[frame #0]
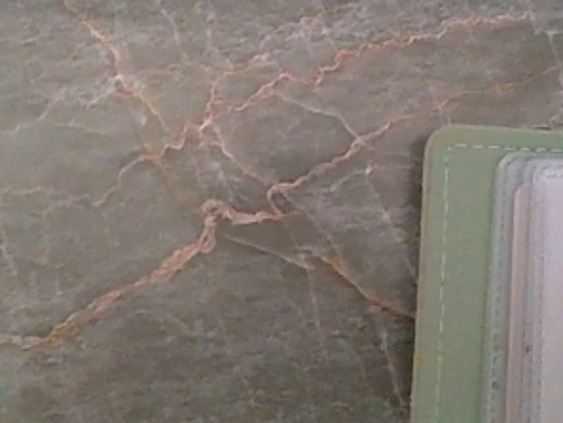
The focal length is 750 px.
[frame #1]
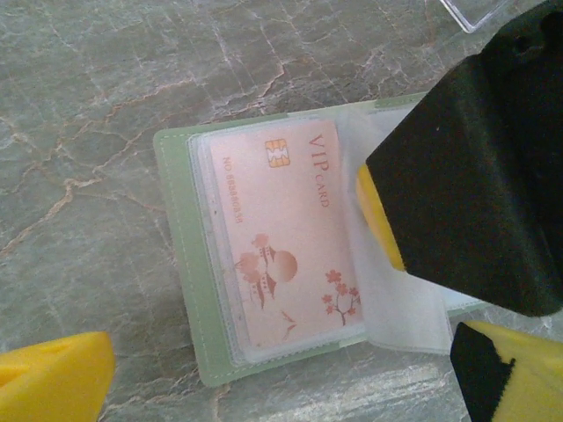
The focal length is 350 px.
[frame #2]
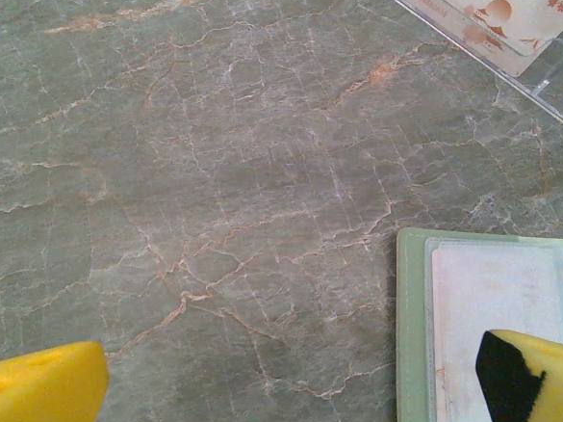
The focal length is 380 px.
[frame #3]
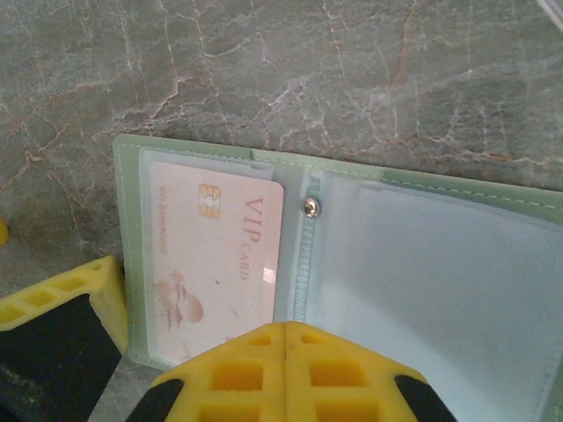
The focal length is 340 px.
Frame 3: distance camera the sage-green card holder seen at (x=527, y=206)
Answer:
8.9cm
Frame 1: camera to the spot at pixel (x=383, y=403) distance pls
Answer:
14.9cm
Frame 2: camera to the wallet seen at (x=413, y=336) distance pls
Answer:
16.6cm
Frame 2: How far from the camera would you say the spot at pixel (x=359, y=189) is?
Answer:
18.6cm
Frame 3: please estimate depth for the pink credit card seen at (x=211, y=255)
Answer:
13.7cm
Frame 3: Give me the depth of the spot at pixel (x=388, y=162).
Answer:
10.1cm
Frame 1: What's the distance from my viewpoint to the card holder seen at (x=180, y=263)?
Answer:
14.4cm
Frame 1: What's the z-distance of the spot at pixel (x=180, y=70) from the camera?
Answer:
15.3cm
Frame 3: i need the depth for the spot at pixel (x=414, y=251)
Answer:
10.3cm
